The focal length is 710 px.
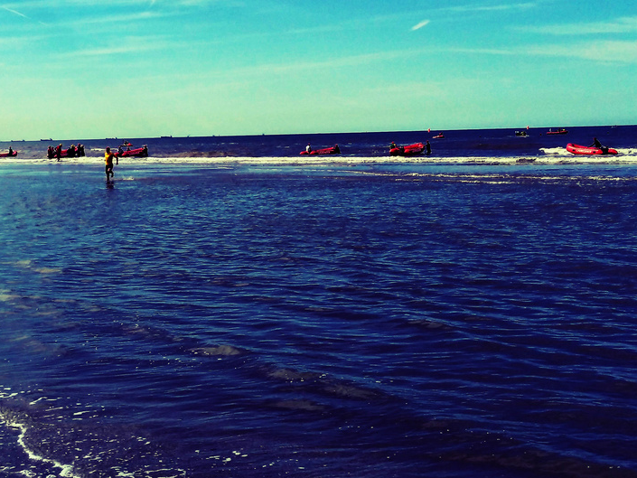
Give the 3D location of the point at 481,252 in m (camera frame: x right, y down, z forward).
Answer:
(3.99, 0.27, 19.15)

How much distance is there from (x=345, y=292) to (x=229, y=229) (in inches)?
395

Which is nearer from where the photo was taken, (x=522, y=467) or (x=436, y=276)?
(x=522, y=467)

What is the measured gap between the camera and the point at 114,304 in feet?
43.7

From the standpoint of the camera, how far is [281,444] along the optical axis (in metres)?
7.51

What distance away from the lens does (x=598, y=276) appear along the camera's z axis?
53.6 feet

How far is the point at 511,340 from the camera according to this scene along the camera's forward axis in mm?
11349

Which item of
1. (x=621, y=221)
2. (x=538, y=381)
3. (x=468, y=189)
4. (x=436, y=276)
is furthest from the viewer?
(x=468, y=189)

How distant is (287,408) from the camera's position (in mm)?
8471

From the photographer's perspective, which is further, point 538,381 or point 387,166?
point 387,166

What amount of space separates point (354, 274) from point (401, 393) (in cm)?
732

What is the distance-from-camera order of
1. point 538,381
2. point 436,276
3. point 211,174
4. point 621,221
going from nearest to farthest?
point 538,381
point 436,276
point 621,221
point 211,174

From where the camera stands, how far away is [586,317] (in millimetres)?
12856

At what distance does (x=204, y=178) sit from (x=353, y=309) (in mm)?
42237

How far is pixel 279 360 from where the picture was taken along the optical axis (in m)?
10.2

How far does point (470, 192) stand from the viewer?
3758 cm

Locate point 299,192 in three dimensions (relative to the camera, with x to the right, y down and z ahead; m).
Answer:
(-1.13, -2.61, 39.80)

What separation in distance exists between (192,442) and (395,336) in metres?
4.71

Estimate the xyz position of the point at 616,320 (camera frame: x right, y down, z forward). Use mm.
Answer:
(4688, 1234, 12727)

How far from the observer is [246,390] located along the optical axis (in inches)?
354

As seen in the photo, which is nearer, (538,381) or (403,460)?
(403,460)

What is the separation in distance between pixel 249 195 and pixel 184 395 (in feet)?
96.1

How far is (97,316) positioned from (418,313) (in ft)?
18.2
